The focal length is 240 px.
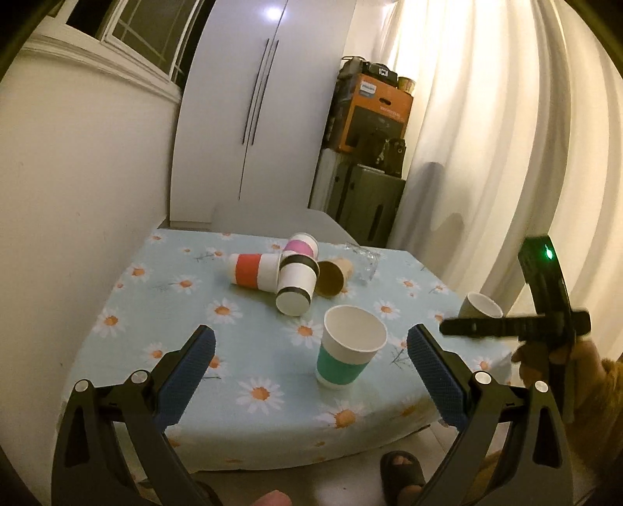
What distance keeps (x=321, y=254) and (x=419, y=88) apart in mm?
1350

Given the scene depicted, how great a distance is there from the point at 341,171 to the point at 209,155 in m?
0.85

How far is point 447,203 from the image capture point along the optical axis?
1.04 meters

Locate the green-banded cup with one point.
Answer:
(347, 347)

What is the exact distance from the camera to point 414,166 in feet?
3.88

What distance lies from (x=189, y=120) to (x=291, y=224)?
1.08 meters

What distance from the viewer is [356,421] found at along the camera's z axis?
23.8cm

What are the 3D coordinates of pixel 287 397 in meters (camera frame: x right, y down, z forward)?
(-0.029, 0.158, 0.247)

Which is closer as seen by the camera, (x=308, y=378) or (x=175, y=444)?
(x=175, y=444)

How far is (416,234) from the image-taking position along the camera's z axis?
3.947 feet

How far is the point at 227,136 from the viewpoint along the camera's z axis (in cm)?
133.2

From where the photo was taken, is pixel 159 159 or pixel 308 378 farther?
pixel 159 159

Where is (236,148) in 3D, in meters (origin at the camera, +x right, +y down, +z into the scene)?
(-0.496, -0.737, 1.392)

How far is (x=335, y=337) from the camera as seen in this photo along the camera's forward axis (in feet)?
0.82

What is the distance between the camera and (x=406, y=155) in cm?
132.3

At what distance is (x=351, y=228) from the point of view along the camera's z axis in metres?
1.34

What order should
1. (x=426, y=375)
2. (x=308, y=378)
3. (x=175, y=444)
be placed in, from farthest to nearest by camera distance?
1. (x=308, y=378)
2. (x=175, y=444)
3. (x=426, y=375)

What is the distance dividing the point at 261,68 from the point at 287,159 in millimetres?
684

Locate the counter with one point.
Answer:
(187, 311)
